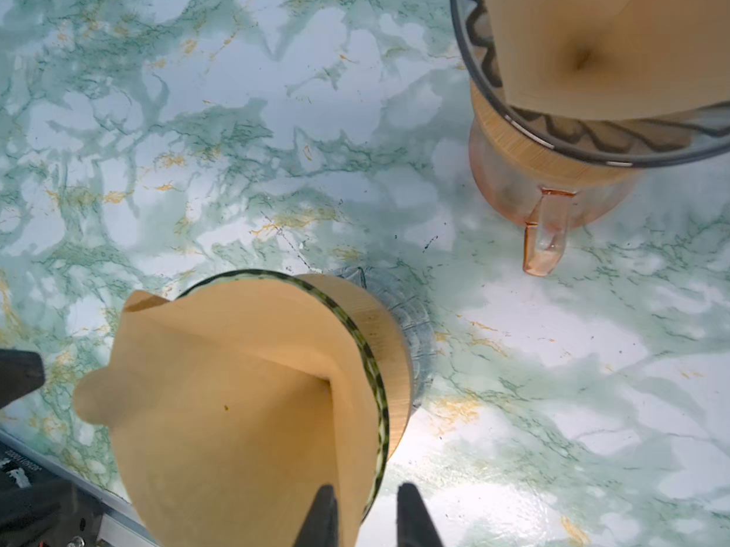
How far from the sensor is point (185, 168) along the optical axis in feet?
1.12

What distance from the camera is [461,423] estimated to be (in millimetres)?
272

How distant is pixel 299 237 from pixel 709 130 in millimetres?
251

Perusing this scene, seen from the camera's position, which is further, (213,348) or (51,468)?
(51,468)

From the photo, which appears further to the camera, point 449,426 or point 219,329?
point 449,426

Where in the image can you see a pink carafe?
(556, 195)

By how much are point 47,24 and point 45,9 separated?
0.57 inches

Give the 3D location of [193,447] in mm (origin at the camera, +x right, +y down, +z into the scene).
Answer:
(-66, 63, 149)

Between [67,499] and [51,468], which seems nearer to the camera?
[67,499]

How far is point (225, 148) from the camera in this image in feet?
1.09

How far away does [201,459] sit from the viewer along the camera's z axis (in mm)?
149

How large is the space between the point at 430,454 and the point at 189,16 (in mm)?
393

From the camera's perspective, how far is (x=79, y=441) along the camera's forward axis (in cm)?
36.7

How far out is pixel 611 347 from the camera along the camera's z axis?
9.80 inches

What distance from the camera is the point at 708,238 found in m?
0.24

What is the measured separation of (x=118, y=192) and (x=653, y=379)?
0.44 metres

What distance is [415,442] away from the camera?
0.28 m

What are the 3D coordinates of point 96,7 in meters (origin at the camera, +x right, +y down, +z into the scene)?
(-0.252, -0.234, 0.373)
